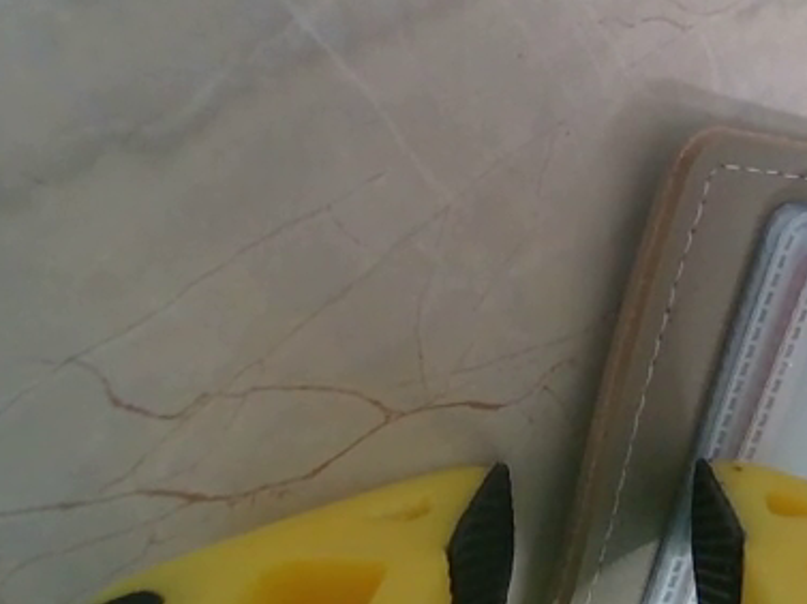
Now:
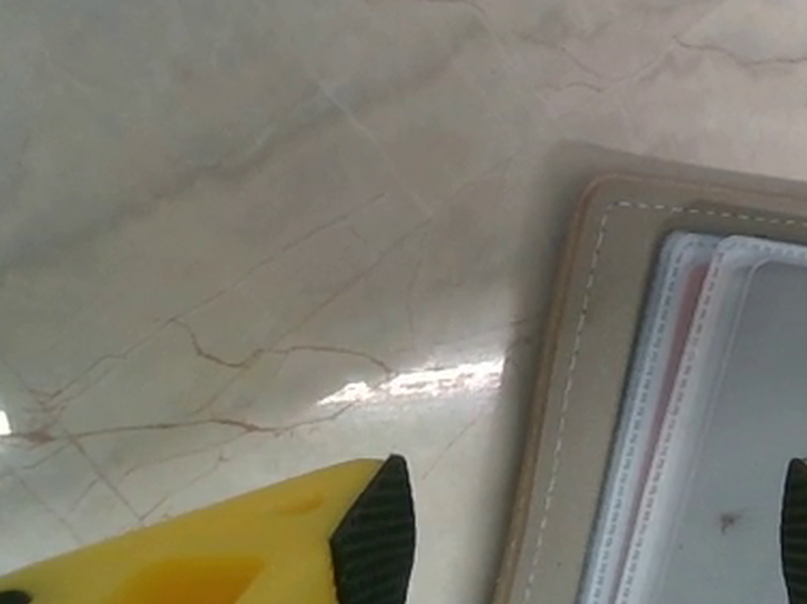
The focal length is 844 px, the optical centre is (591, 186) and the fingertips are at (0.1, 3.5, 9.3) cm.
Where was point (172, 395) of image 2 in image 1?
[75, 463]
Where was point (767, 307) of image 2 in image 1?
out of view
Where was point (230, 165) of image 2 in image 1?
[153, 133]
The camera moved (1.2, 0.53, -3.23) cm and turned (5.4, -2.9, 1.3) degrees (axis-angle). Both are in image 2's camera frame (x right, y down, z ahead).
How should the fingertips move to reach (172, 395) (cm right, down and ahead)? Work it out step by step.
Match in image 1: (75, 463)
Lens distortion: small
Without the rotation = (75, 463) rotated by (-5.4, 2.9, -1.3) degrees = (122, 556)
Parallax in y = 556 - 395 = 161 px
Pixels from centre = 556 - 186 = 370 px
Depth = (focal length * move down - pixels from centre * move ahead) / parallax = (844 * 0.53 - 370 * (-3.23)) / 161 = (447.32 - (-1195.1)) / 161 = 1642.42 / 161 = 10.2 cm
Right of the camera = (x - centre x) * depth / focal length = (172 - 591) * 10.2 / 844 = -5.1 cm
Down from the camera = (y - centre y) * depth / focal length = (395 - 186) * 10.2 / 844 = 2.5 cm
From the fingertips = (right, down, depth) - fingertips = (-5.1, 2.5, 10.2) - (0.1, 3.5, 9.3) = (-5.2, -1.0, 0.9) cm
Between the fingers? no
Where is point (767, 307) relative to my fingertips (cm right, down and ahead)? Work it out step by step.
Match in image 1: out of view, so can't triangulate
Depth by eye ~ 12.9 cm
Right of the camera = (x - centre x) * depth / focal length = (767 - 591) * 12.9 / 844 = 2.7 cm
Down from the camera = (y - centre y) * depth / focal length = (307 - 186) * 12.9 / 844 = 1.8 cm
From the fingertips = (right, down, depth) - fingertips = (2.7, 1.8, 12.9) - (0.1, 3.5, 9.3) = (2.6, -1.7, 3.6) cm
Between the fingers? no
